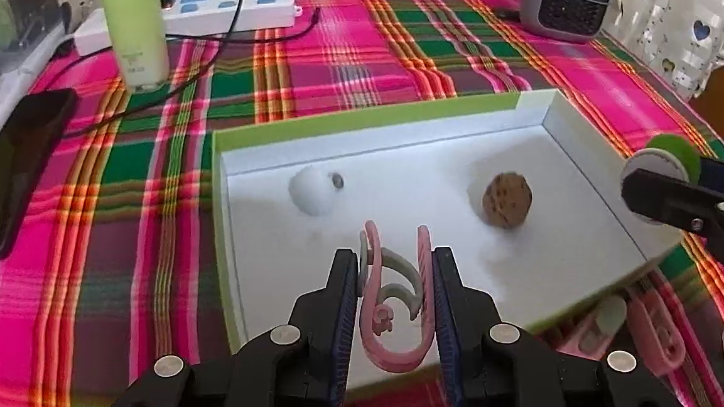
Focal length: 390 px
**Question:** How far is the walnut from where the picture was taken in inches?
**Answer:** Around 8.0 in

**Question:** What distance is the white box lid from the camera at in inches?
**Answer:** Around 9.7 in

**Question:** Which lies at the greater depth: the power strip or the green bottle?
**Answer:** The power strip

